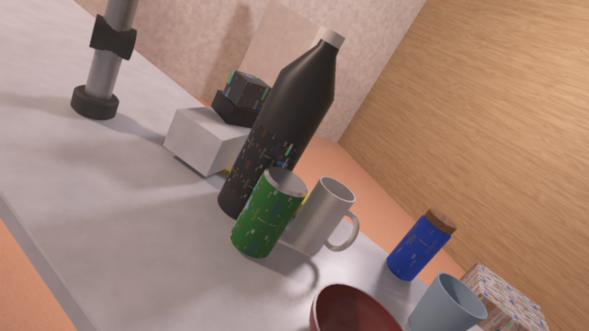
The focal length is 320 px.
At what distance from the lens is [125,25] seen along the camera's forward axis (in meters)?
0.495

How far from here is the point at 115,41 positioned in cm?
49.3

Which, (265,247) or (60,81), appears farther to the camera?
(60,81)

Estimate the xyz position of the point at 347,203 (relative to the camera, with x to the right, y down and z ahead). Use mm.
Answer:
(81, 58, 483)

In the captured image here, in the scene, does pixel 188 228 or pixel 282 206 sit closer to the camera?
pixel 282 206

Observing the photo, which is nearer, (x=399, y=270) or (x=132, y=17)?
(x=132, y=17)

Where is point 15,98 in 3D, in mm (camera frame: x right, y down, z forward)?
(-428, -102, 483)

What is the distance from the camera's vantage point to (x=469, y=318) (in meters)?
0.431

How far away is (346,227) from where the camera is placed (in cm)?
66.4

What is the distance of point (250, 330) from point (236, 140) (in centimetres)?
31.6

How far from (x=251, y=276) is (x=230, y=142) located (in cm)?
22.9

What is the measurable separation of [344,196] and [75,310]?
38.4cm

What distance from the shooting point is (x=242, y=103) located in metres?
0.574

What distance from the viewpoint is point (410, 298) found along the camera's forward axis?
55.8 centimetres

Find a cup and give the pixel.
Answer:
[445, 308]

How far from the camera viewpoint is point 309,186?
9.581 ft

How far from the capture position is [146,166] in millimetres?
503

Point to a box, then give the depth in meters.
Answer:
(233, 111), 0.569 meters

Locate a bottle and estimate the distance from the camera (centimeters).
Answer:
(284, 121), 43.3 centimeters

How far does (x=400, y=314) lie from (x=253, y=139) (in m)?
0.362
